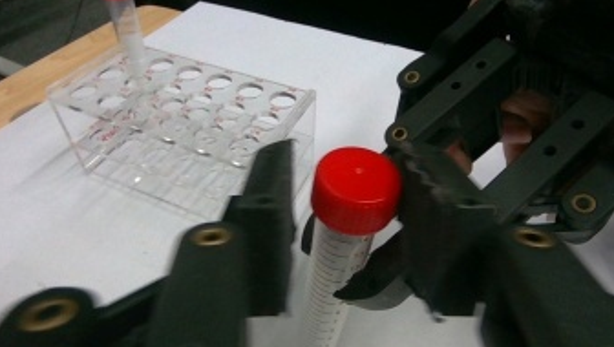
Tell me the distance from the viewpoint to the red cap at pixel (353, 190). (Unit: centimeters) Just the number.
9.4
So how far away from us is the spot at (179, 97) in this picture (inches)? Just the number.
10.0
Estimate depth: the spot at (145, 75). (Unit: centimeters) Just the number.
27.1
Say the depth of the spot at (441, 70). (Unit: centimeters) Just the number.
13.5
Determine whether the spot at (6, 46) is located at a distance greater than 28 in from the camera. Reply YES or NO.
YES
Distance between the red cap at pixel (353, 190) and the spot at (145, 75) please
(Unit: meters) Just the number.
0.226
